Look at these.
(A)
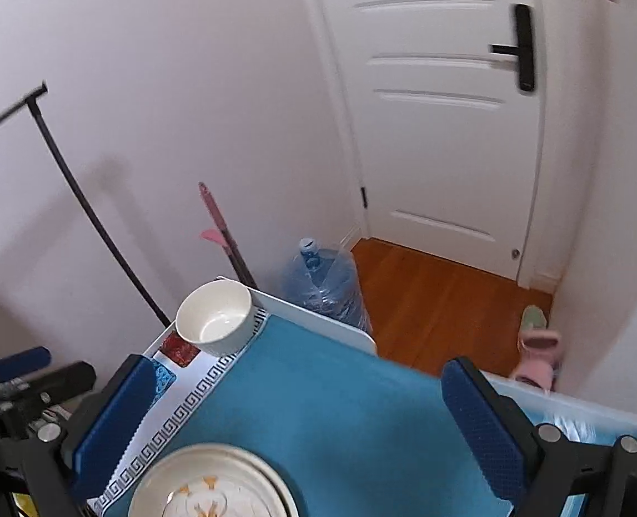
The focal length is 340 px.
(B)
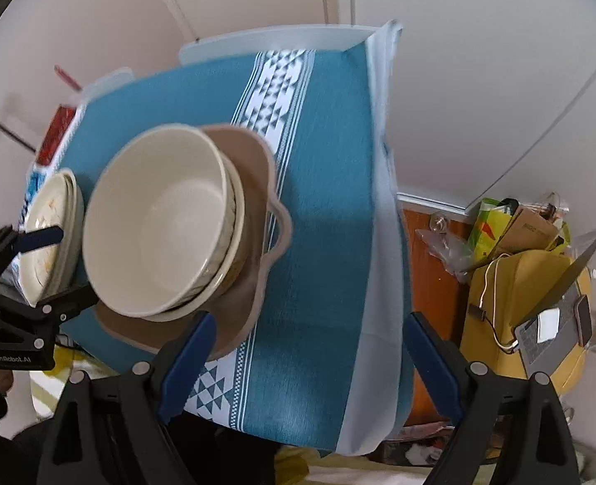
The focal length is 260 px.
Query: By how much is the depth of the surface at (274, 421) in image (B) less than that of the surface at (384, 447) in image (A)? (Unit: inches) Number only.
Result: 5.5
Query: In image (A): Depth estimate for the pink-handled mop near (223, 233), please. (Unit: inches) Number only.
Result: 26.8
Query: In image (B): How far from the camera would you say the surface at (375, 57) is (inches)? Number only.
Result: 7.2
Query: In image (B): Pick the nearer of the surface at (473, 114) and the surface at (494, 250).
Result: surface at (473, 114)
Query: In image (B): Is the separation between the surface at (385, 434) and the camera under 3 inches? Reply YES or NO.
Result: NO
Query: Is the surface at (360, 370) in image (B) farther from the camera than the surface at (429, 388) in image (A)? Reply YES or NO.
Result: NO
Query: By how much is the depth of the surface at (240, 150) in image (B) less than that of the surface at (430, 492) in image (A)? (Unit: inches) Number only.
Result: 3.8
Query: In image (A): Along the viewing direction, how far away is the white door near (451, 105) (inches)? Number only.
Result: 37.5
